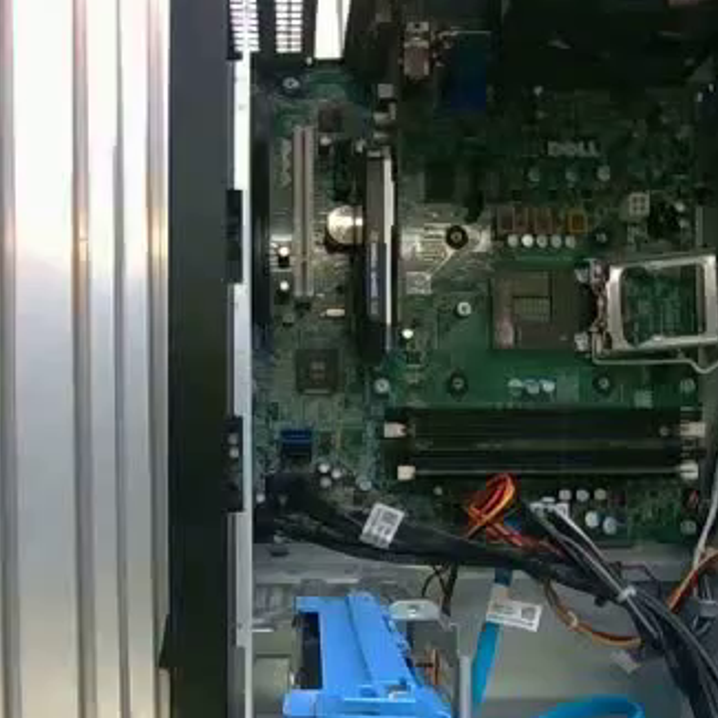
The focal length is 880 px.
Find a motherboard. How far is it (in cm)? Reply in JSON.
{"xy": [449, 235], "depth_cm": 44.7}
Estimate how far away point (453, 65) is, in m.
0.429
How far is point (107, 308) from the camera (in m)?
0.462
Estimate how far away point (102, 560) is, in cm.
45.9
